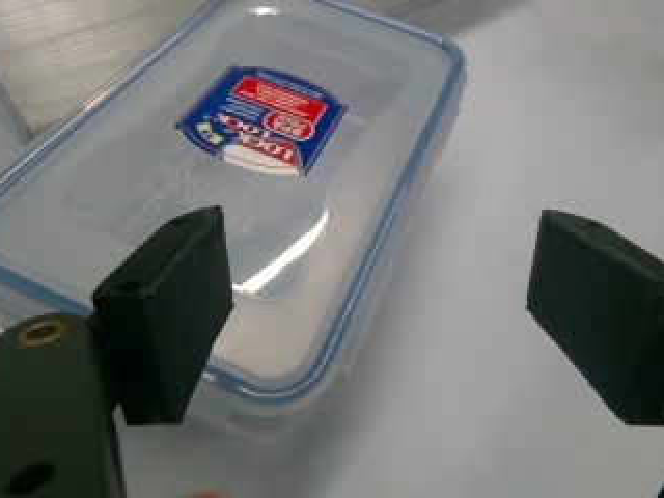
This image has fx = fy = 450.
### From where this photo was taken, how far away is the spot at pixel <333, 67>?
196 mm from the camera.

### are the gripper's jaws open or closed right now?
the gripper is open, with a wide gap between its fingers.

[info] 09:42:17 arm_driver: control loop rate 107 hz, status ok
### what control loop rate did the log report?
107 hz

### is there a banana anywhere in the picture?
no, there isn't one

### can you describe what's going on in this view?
a clear plastic food box with a blue-edged lid sits on a pale surface, with a blue, red and white sticker on top. two dark gripper fingers reach in from the left and right sides. part of a light, streaky surface shows in the top left corner.

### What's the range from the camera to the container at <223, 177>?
It's roughly 162 mm from the lens.

